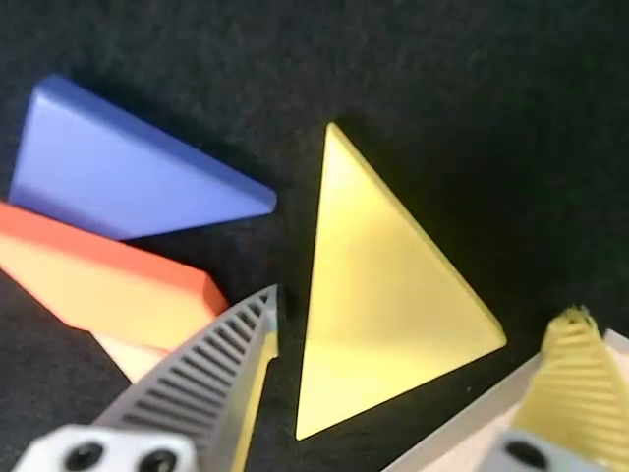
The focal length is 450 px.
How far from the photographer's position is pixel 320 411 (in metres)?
0.13

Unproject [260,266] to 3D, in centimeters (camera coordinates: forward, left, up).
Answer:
(10.7, 1.0, -0.9)

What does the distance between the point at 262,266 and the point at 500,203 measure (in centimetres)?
5.5

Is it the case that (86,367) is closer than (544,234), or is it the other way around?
(544,234)

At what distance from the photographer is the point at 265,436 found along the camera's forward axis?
142 mm

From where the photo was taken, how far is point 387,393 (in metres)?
0.13

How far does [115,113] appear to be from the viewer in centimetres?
8.3

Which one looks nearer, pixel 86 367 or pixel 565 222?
pixel 565 222

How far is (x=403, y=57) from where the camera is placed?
80 millimetres

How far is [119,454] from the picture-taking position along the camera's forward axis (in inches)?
2.69

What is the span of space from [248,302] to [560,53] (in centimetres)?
8.1

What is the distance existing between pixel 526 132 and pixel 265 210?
0.05 metres

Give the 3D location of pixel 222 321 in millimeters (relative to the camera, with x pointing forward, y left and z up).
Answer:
(104, 19, -21)

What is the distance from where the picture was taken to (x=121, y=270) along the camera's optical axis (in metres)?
0.09

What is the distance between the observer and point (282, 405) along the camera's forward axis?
5.24 inches

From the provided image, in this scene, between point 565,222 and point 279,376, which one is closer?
point 565,222

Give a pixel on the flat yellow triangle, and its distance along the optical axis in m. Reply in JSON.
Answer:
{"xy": [378, 294], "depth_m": 0.105}

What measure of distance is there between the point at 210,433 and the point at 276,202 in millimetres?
47
